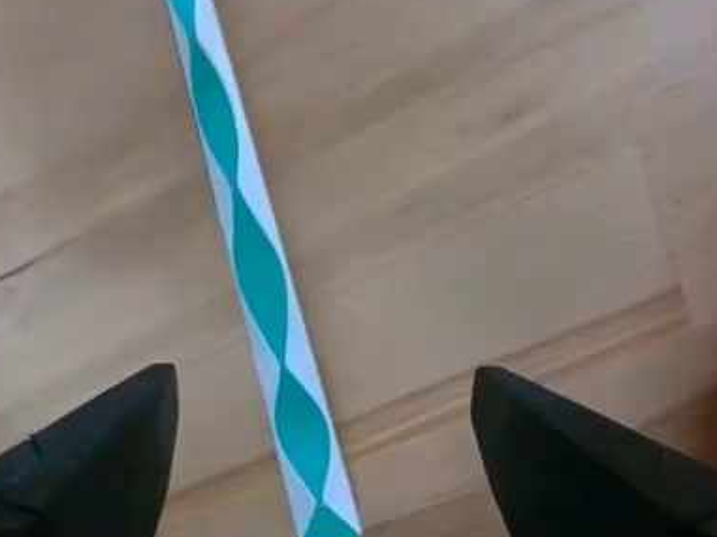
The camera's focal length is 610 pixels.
Do you know how far the fingertips are from the teal-and-white striped handle seen at x=253, y=257 (centimeters)? 2.9 cm
